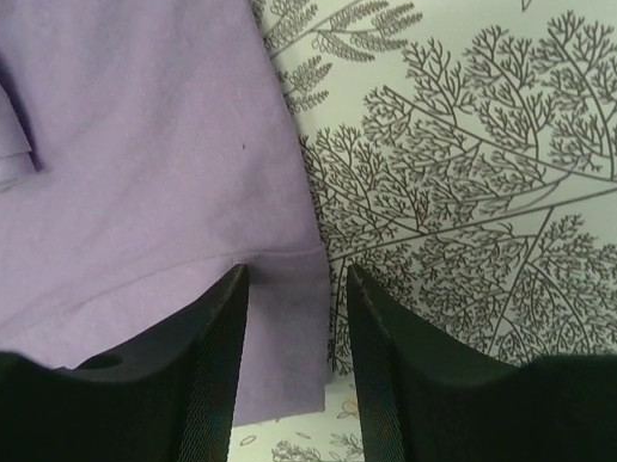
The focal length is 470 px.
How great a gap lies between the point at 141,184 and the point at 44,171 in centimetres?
4.6

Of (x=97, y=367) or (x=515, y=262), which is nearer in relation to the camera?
(x=97, y=367)

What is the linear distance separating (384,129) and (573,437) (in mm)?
108

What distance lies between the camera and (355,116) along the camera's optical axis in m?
0.132

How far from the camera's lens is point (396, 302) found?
0.362 ft

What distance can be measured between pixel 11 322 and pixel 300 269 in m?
0.159

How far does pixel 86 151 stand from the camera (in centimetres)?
16.8

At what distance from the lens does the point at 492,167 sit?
126 mm

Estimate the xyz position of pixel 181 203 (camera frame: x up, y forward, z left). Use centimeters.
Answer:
(1.0, 16.1, 4.4)

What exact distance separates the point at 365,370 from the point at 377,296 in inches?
0.70

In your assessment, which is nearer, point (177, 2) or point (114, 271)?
point (177, 2)

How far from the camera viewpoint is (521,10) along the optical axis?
0.109m

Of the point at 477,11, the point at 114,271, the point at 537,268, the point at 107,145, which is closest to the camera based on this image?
the point at 477,11

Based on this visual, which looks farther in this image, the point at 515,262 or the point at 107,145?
the point at 107,145

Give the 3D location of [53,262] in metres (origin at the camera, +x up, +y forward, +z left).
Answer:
(-0.013, 0.196, 0.108)

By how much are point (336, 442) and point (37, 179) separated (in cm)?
15.6

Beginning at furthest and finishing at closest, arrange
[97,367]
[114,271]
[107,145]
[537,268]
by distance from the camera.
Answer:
[114,271] → [107,145] → [537,268] → [97,367]

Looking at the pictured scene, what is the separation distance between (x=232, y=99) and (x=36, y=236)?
0.374 feet

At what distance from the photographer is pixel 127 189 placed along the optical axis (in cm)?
16.8

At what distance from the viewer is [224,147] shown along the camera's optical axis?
14.7 centimetres

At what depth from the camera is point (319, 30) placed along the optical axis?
126 millimetres

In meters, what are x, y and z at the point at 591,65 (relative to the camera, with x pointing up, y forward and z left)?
(0.039, 0.109, -0.066)

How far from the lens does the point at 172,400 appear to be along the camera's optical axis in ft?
0.214
